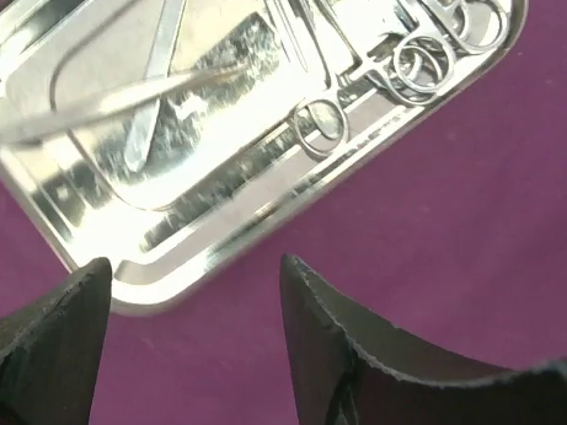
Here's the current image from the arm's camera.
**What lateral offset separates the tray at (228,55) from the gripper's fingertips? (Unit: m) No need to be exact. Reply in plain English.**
Measured left/right from the fingertips, the tray at (228,55) sits 0.01 m right.

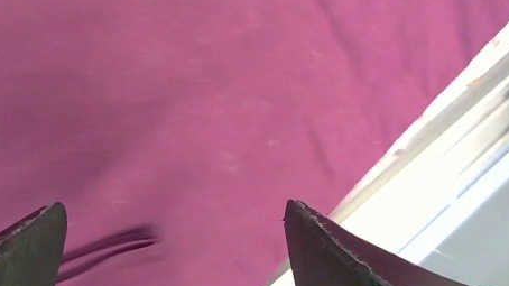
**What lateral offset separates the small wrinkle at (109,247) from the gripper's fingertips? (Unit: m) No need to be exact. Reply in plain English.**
Measured left/right from the fingertips, the small wrinkle at (109,247) sits 0.04 m left.

